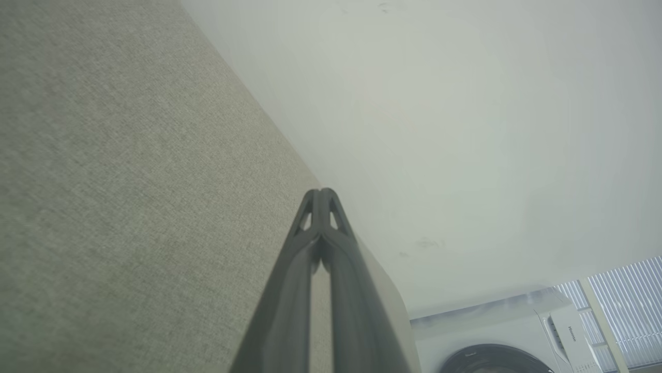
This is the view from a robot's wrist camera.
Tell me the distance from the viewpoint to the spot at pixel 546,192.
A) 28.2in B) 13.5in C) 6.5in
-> A)
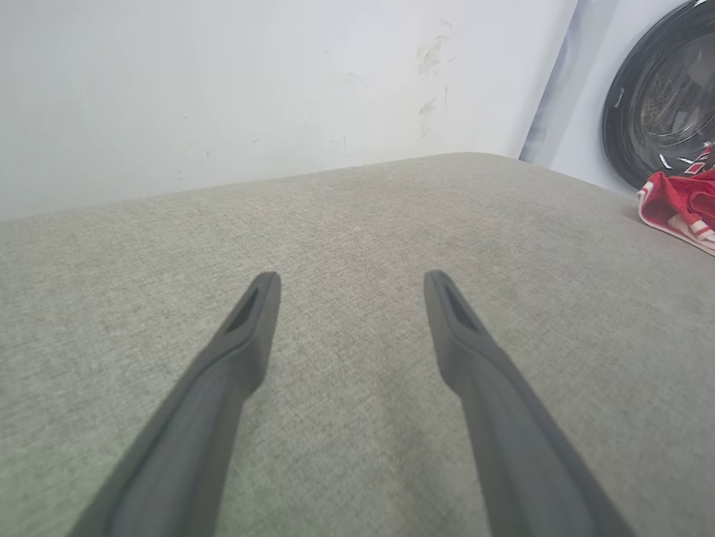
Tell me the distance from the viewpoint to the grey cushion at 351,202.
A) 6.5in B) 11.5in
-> B)
